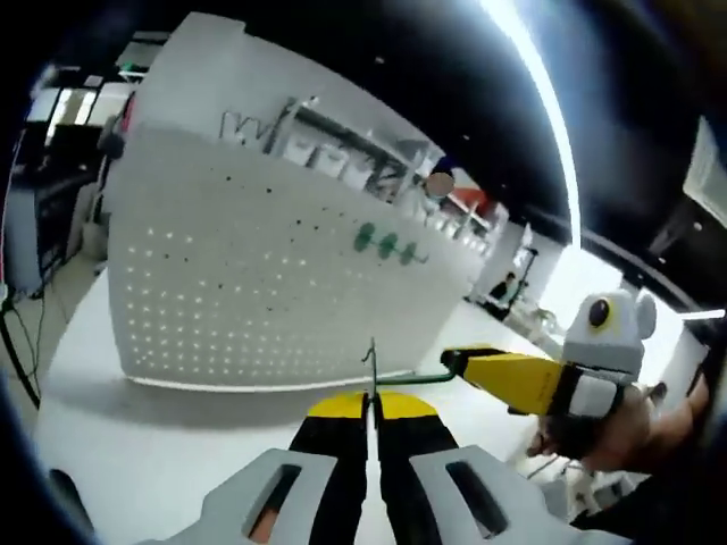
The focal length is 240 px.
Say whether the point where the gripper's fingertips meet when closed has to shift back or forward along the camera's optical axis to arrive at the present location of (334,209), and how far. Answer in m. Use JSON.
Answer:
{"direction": "forward", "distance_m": 0.178}

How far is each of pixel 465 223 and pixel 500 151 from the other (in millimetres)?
1286

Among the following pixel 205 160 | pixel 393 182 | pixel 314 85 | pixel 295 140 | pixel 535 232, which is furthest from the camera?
pixel 535 232

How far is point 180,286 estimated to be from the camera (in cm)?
23.0

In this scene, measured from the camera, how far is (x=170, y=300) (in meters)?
0.23

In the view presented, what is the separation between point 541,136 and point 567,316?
11.990 ft

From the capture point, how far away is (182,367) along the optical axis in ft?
0.89

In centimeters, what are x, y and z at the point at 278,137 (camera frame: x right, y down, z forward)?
(-73.6, -116.2, 166.6)

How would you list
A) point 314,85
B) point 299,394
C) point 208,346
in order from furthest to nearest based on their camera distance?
point 314,85 → point 299,394 → point 208,346

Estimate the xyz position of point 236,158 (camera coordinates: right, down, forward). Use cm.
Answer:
(-14.0, -12.8, 20.8)

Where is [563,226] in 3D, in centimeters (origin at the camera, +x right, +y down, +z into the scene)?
(404.2, -105.8, 366.8)

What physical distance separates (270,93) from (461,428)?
2.98 metres

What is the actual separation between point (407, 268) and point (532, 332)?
130.47 inches

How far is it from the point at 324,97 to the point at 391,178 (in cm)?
140.0

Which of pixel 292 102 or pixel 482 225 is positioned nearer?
pixel 292 102

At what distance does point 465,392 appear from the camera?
63.9 centimetres

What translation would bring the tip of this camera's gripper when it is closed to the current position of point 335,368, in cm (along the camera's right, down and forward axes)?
(-6.1, 13.0, 33.2)

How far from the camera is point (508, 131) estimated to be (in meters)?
2.20

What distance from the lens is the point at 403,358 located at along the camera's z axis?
1.900ft

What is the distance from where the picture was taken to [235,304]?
28.5 cm

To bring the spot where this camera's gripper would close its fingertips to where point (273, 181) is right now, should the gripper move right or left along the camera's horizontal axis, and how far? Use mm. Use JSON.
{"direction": "left", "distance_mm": 104}

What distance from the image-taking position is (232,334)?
30.0cm

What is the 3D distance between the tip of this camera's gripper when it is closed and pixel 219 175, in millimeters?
238

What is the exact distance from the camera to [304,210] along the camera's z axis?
282mm

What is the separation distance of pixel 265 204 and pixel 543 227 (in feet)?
19.20

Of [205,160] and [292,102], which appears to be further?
[292,102]

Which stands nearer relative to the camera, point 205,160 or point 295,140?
point 205,160
